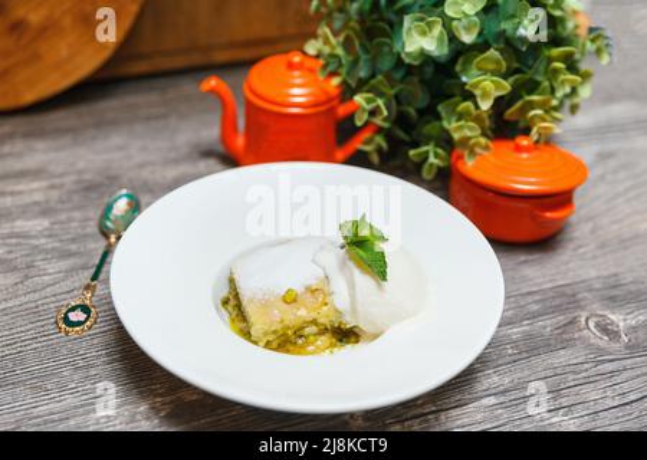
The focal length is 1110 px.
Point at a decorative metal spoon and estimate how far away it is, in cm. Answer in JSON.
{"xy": [112, 235], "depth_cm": 84.3}
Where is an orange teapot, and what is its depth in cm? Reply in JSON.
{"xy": [286, 114], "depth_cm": 86.7}
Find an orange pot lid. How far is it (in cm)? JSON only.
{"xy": [525, 168], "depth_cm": 82.3}
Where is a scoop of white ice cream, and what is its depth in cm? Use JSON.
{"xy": [371, 291], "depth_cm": 72.2}
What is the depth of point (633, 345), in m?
0.772
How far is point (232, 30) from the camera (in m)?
1.091
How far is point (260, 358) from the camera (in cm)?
67.7
